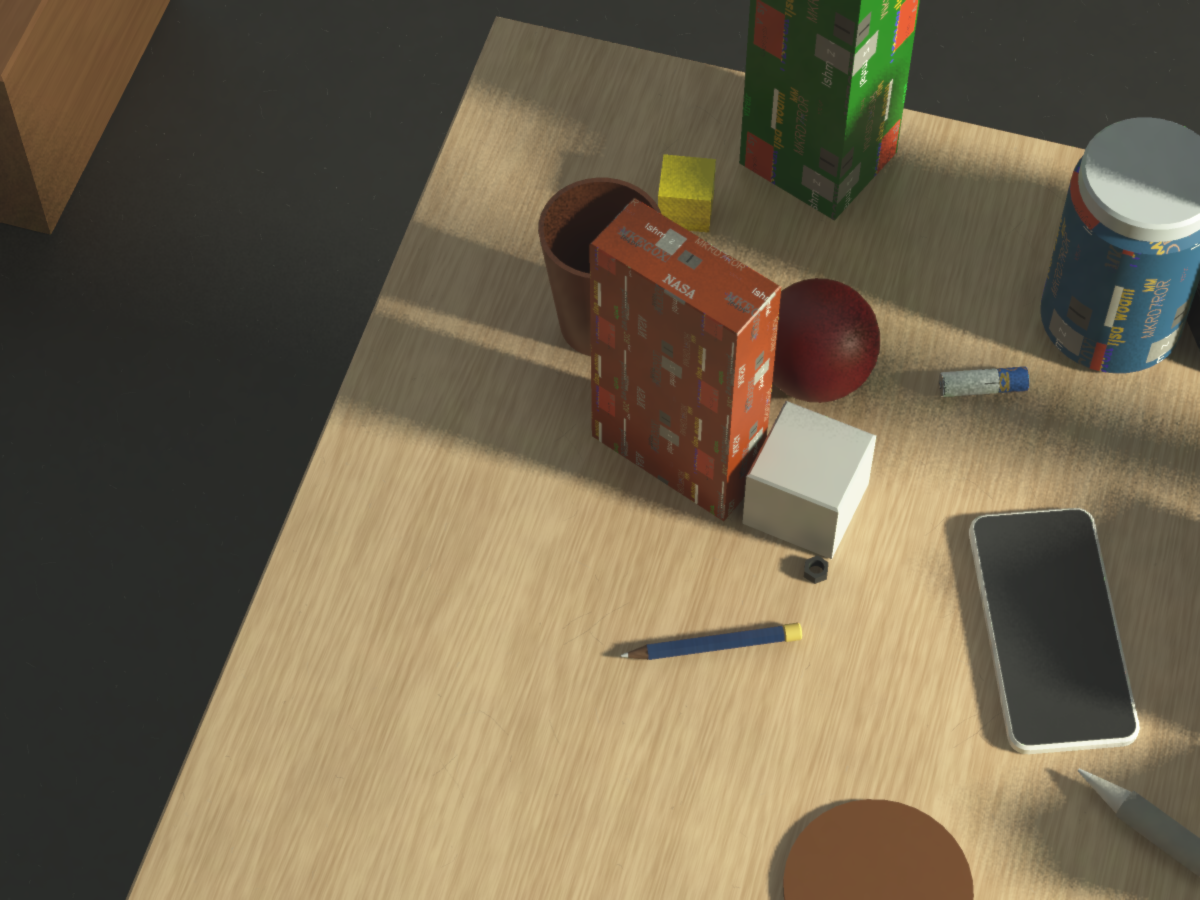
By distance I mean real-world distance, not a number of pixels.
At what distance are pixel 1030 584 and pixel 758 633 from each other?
0.503 ft

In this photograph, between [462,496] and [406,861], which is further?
[462,496]

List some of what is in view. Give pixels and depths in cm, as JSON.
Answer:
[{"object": "box", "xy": [680, 356], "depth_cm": 134.5}, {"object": "block", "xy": [808, 479], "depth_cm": 140.1}]

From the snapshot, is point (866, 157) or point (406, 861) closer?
point (406, 861)

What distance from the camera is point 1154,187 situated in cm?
139.4

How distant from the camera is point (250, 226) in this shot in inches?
105.62

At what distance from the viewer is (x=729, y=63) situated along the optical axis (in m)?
2.796

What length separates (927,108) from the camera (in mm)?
2762

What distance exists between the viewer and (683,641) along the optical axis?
4.593 ft

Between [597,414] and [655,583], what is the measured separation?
0.335 ft

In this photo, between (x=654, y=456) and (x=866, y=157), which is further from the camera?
(x=866, y=157)

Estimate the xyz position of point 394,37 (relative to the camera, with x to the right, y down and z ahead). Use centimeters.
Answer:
(-22.4, -44.9, 281.7)

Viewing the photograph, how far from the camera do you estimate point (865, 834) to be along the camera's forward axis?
134.6cm

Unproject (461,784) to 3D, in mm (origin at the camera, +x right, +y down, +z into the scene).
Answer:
(-73, 177, 1366)

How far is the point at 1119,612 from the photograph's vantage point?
1.418 metres

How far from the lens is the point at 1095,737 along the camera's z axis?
1370 millimetres

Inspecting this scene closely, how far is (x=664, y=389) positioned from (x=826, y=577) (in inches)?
5.67
